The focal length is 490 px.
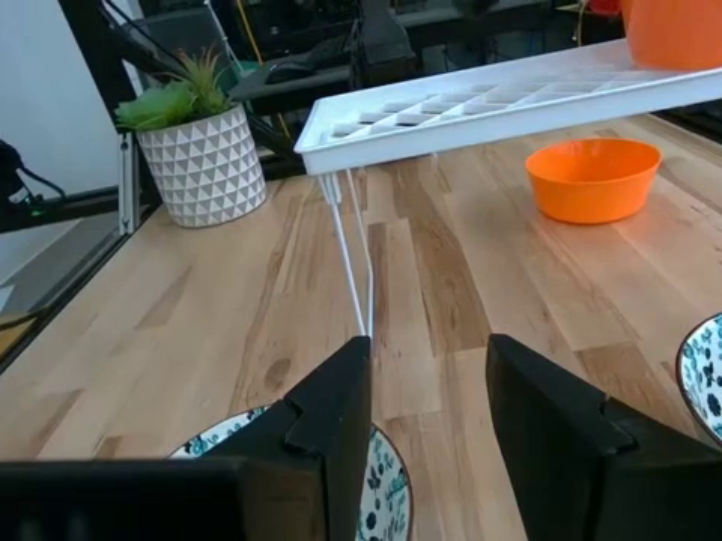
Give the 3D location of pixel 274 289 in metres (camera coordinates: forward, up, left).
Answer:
(0.456, -0.017, 0.080)

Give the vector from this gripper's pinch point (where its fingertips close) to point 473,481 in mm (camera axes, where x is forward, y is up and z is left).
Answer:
(132, -88, -40)

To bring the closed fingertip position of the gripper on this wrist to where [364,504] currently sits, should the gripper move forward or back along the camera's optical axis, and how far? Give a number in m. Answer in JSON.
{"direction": "forward", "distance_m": 0.106}

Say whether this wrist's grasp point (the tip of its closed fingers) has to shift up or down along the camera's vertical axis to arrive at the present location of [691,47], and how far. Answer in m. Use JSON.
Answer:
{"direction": "up", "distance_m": 0.146}

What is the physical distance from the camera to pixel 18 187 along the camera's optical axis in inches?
30.38

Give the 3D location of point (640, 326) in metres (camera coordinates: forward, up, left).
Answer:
(0.308, -0.037, -0.184)

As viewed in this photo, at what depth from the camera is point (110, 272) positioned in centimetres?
56.4

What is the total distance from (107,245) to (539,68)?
55.5cm

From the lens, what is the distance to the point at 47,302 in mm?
516

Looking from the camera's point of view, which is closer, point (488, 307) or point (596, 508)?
point (596, 508)

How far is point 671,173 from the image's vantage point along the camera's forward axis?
0.486 metres

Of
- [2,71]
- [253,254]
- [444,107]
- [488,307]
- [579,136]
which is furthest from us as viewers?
[2,71]

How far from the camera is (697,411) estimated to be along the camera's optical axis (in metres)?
0.181

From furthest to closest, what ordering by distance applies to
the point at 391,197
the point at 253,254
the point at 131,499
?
the point at 391,197
the point at 253,254
the point at 131,499

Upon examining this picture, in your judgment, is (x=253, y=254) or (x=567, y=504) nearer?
(x=567, y=504)

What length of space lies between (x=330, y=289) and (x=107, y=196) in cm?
53.3

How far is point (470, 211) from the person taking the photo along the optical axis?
0.511 meters

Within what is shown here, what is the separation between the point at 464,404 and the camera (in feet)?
0.938

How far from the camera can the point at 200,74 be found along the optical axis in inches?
23.92

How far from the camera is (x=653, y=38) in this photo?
27.5 centimetres

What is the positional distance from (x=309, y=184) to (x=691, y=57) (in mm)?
507

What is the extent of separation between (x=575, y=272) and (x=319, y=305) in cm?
21.0

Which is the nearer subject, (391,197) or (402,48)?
(391,197)

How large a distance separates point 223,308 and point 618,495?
0.418 metres

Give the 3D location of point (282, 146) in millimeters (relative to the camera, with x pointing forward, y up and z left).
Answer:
(741, 188, 119)

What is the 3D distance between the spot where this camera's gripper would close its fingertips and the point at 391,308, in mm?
279

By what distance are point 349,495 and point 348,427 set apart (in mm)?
13
